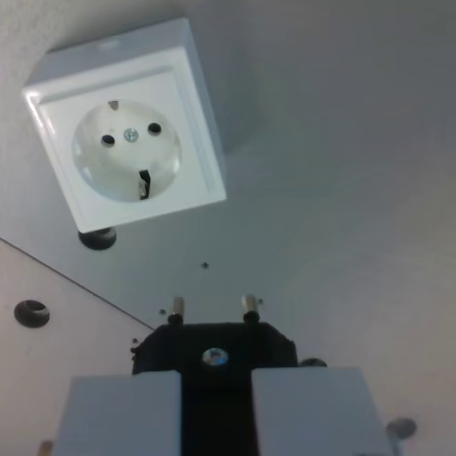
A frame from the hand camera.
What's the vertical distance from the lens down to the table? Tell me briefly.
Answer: It's 26.2 centimeters up.
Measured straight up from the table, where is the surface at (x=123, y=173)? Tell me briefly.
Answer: It's 3.6 centimeters up.
